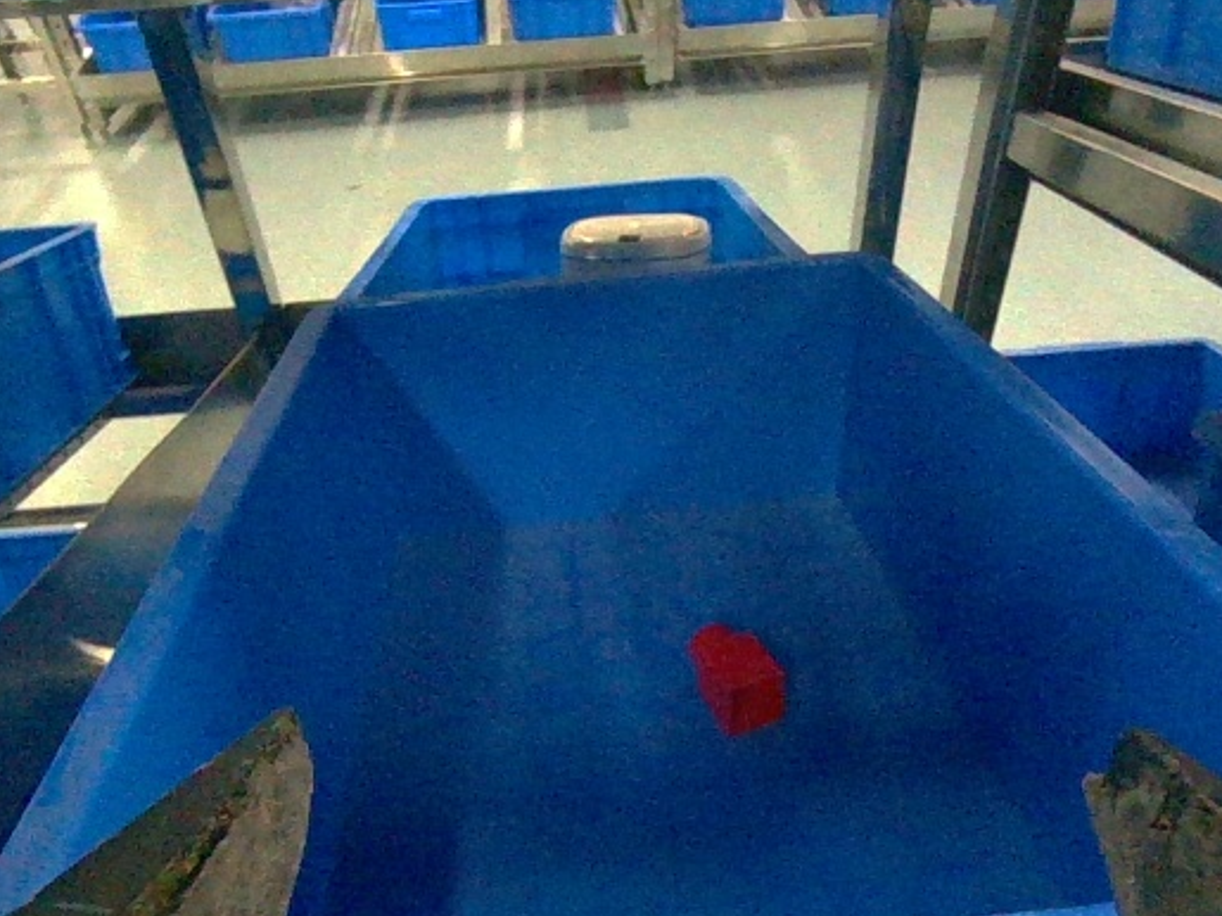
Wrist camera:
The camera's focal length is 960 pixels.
A gripper closing on the red block needs an opening of about 0.04 meters.
